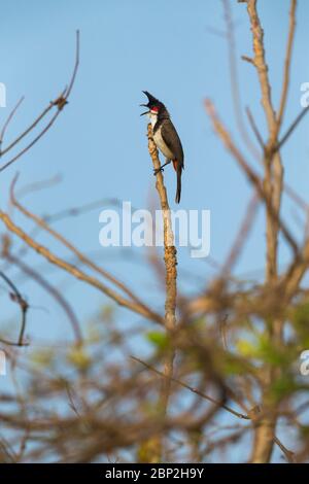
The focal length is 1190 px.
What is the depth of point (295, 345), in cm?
84.0
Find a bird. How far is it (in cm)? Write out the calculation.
Location: (166, 138)
Edges: (146, 91), (179, 201)
Size in the image = √((179 - 146)² + (201 - 91)²) = 115 px
Real size ≈ 18.5 cm
Distance = focal length · real size / size in the image = 1190 · 18.5 / 115 = 191.4 cm
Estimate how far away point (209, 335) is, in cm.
82.3
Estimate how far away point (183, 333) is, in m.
0.82
